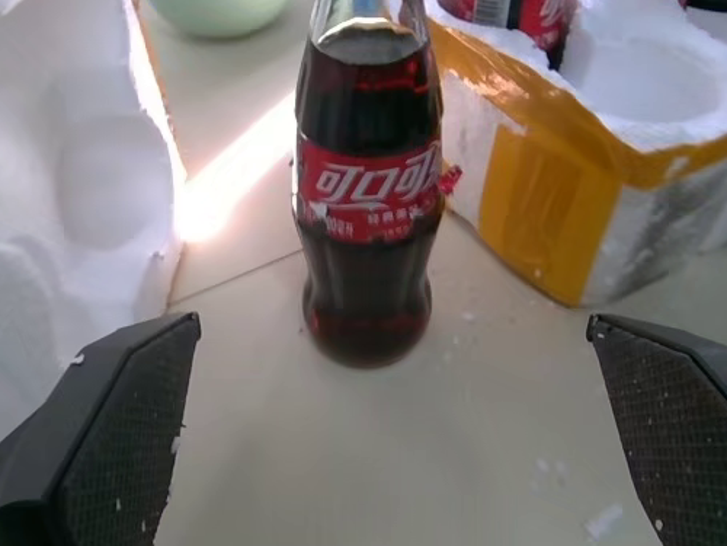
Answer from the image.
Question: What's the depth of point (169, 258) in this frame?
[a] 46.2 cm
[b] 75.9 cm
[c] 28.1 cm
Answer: [c] 28.1 cm

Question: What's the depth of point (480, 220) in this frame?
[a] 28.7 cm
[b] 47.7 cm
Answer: [a] 28.7 cm

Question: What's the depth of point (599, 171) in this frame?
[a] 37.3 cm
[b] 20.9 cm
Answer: [b] 20.9 cm

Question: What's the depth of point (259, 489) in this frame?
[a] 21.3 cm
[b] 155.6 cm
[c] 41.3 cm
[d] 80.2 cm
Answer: [a] 21.3 cm

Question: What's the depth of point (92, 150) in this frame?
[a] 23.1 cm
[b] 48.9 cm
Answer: [a] 23.1 cm

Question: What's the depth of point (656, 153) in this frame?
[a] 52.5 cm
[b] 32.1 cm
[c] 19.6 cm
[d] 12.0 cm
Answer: [c] 19.6 cm

